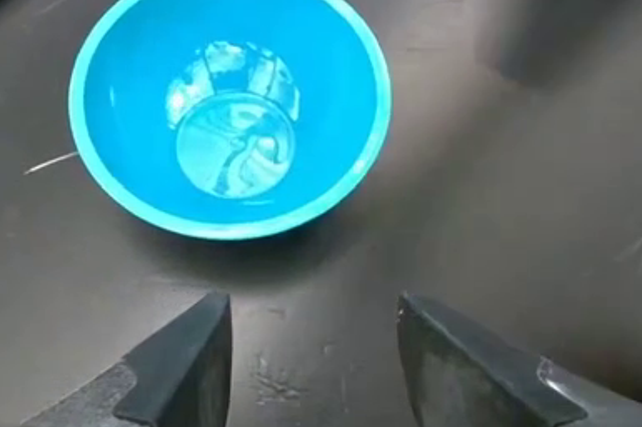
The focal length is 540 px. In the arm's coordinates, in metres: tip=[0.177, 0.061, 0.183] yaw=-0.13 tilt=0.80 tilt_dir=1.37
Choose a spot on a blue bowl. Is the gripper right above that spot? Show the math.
Blue bowl: pixel (229, 94)
Spot straight below the gripper: (259, 419)
Error right in the image ≈ -0.021 m
Error up in the image ≈ 0.187 m
Image right, in the arm's axes = (cos(yaw), sin(yaw)) = (cos(-0.13), sin(-0.13)) = (0.992, -0.130)
Image up, in the arm's axes = (-sin(yaw), cos(yaw)) = (0.130, 0.992)
Move = error right · image right + error up · image up = -0.021 · (0.992, -0.130) + 0.187 · (0.130, 0.992) = (0.003, 0.188) m
New position = tip + move = (0.177, 0.061) + (0.003, 0.188) = (0.180, 0.249) m
Length of the move = √(0.003² + 0.188²) = 0.188 m
Lined up (within 0.02 m)? 0.188 ≥ 0.02, so no
